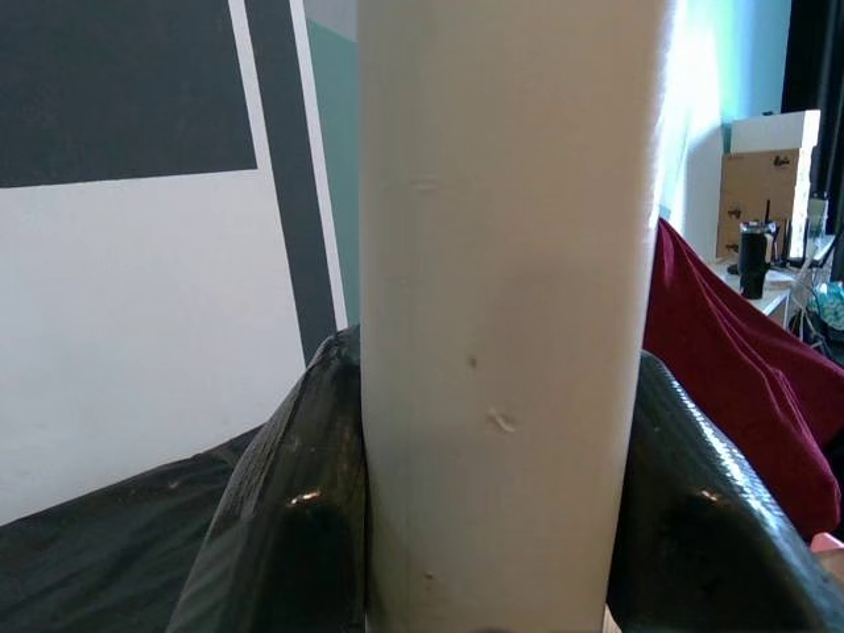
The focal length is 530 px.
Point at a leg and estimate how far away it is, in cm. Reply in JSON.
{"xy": [501, 329], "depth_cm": 5.5}
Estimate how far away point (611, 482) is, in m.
0.06
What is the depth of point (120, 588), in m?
0.42
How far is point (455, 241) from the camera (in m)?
0.05
